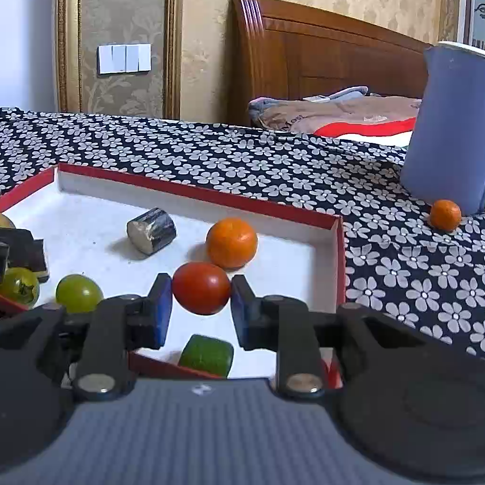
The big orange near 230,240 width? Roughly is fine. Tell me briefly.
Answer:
It's about 0.04 meters across.
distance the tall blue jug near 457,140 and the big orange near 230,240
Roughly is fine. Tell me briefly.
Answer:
Just about 0.36 meters.
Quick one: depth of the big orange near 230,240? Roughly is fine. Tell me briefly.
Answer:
0.28 meters.
